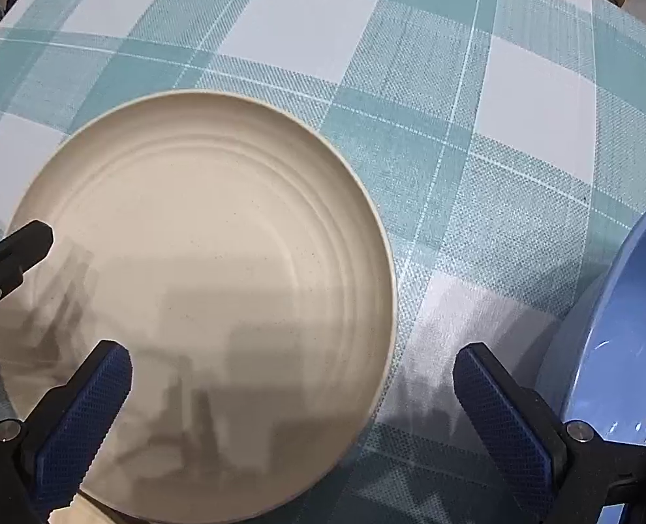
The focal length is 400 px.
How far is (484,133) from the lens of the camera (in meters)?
0.199

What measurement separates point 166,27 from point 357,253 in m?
0.196

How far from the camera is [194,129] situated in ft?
0.641

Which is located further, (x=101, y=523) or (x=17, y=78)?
(x=17, y=78)

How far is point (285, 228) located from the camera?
7.53 inches

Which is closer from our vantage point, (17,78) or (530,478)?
(530,478)

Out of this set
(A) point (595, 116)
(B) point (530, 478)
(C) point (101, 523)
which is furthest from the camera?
(A) point (595, 116)

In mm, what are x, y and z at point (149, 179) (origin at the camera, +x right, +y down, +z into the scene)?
(-92, -43, 196)

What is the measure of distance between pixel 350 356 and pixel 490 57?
0.193 meters

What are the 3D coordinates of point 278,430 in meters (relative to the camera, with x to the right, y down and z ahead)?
(-0.019, 0.079, 0.174)

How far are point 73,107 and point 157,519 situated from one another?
0.815 ft

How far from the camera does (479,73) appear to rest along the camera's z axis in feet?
0.678

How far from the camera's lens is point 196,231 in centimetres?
19.3

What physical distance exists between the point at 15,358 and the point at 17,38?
0.887ft

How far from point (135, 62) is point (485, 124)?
21.8cm

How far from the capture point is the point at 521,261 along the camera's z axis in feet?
0.613

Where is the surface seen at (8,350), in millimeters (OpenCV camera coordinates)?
(-170, 52, 166)

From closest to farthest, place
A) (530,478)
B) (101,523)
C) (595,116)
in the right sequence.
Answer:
(530,478), (101,523), (595,116)

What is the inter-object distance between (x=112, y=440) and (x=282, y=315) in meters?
0.114

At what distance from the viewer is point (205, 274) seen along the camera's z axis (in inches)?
7.46

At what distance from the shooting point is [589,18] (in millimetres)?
215

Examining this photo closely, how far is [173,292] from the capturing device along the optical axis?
18.8cm

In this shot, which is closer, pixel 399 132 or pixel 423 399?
pixel 423 399
